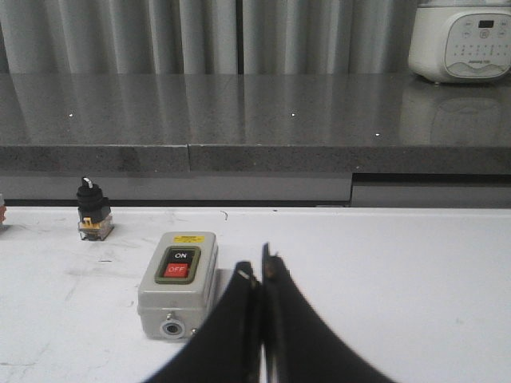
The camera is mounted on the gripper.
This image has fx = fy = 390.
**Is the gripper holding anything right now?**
No, the gripper doesn't appear to be holding anything.

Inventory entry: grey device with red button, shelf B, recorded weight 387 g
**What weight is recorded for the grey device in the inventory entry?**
The recorded weight is 387 g.

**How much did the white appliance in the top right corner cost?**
I can't tell its price from the photo.

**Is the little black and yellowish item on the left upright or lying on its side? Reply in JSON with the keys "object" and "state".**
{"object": "little black and yellowish item", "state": "upright"}

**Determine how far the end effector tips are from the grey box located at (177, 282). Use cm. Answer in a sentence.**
That's about 22.7 centimeters.

